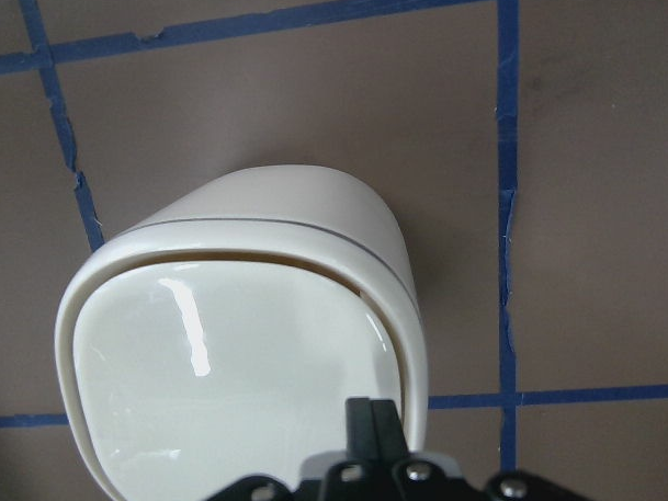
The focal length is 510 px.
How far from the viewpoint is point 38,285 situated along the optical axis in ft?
1.056

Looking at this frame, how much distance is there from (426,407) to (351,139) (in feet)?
0.492

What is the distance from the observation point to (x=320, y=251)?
5.94 inches

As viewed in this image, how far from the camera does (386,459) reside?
4.82 inches

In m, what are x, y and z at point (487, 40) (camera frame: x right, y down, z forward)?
(0.076, -0.104, 0.248)

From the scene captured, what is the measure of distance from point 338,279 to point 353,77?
14.4 centimetres

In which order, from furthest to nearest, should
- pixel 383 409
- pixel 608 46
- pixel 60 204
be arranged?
1. pixel 60 204
2. pixel 608 46
3. pixel 383 409

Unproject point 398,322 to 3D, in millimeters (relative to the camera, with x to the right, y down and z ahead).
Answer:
(21, 23, 161)

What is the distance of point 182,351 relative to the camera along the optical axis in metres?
0.168

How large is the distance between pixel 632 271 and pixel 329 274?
213 millimetres

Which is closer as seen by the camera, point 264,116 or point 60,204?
point 264,116

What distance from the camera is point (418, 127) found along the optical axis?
0.873ft

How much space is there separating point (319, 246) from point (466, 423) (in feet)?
0.765

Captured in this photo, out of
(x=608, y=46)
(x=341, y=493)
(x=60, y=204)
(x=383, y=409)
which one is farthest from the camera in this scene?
(x=60, y=204)

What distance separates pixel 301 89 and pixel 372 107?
39 millimetres

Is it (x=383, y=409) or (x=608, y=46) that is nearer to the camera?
(x=383, y=409)

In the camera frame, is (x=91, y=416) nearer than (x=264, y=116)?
Yes

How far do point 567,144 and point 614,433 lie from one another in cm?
19.4

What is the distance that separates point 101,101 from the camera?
0.906 ft

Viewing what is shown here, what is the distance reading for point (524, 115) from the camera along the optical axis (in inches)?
10.20

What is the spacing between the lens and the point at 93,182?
294 millimetres

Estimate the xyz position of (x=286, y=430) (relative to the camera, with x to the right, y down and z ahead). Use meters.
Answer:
(-0.017, 0.063, 0.179)

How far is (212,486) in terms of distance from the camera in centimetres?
19.1
